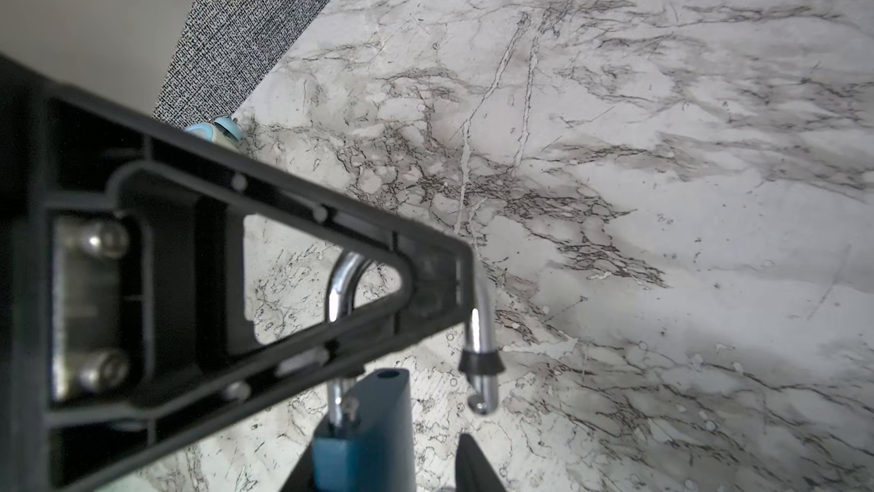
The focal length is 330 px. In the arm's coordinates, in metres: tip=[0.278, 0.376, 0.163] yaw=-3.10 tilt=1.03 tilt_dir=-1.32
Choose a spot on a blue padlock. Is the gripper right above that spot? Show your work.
Blue padlock: pixel (363, 468)
Going straight down, the gripper lands at: (393, 453)
Gap right in the image ≈ 0.000 m
Gap up in the image ≈ -0.004 m
Image right, in the arm's axes = (cos(yaw), sin(yaw)) = (cos(-3.10), sin(-3.10)) = (-0.999, -0.042)
Image up, in the arm's axes = (-sin(yaw), cos(yaw)) = (0.042, -0.999)
Move = gap right × image right + gap up × image up = 0.000 × (-0.999, -0.042) + (-0.004) × (0.042, -0.999) = (0.000, 0.004) m
New position = tip + move = (0.278, 0.376) + (0.000, 0.004) = (0.278, 0.380) m
Length of the move = √(0.000² + 0.004²) = 0.004 m
Lined up (within 0.02 m)? 0.004 < 0.02, so yes
